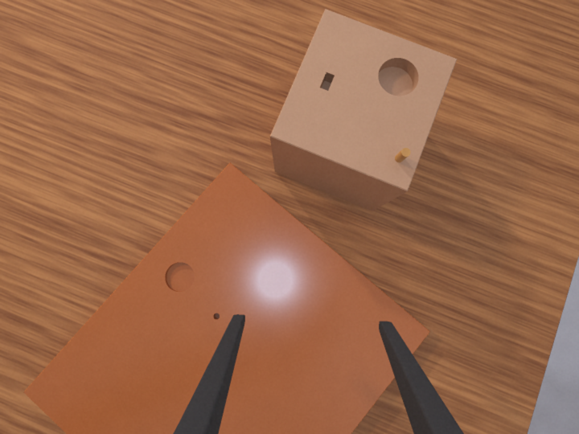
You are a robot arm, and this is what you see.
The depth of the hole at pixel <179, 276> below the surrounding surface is 0.003 m.
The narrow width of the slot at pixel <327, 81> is 0.005 m.
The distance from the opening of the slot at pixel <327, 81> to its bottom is 0.009 m.
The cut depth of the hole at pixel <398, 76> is 0.009 m.
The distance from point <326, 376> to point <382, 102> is 0.170 m.
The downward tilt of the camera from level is 83°.
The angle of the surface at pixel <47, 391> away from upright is 90°.
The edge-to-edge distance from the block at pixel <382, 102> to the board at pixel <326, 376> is 0.017 m.
